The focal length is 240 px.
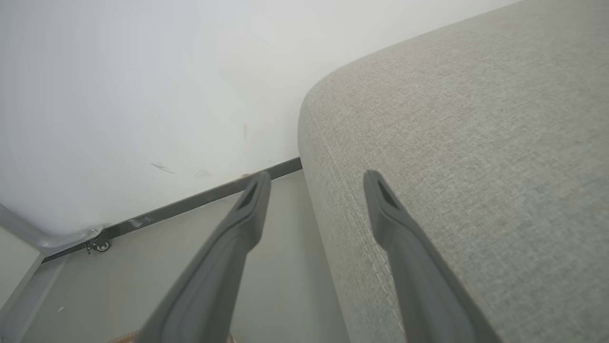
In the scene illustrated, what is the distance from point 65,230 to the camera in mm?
744

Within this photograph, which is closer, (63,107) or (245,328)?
(245,328)

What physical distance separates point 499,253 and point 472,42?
236mm

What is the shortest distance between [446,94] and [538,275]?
0.472 feet

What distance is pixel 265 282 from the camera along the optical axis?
519mm

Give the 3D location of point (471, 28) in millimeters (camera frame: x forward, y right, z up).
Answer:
(272, 202, 170)

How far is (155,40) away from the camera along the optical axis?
1.610 feet

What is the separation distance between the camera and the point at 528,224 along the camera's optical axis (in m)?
0.11

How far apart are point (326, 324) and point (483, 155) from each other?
411mm

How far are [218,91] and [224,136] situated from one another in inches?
4.99

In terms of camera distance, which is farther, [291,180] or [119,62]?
[291,180]

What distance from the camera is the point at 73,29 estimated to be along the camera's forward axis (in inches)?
17.70

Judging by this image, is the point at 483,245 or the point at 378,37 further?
the point at 378,37

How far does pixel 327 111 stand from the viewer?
273 mm

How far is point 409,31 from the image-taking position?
56.8 centimetres

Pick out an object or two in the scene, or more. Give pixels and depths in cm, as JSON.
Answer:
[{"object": "white wall", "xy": [143, 72], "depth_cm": 52.3}]

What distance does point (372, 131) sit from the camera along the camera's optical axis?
7.94 inches

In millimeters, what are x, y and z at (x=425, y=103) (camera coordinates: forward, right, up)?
(193, 101, 56)
